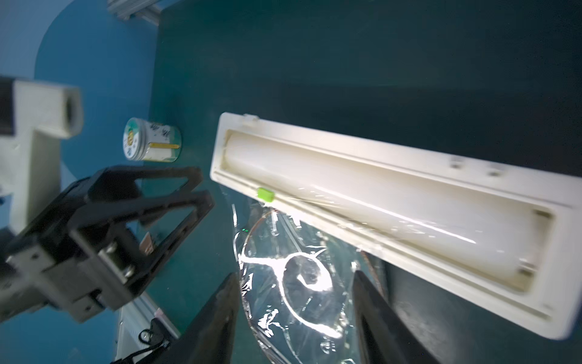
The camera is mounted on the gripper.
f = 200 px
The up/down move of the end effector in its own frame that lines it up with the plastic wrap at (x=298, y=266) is 15.1 cm down.
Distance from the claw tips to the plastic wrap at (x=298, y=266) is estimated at 21.0 cm.
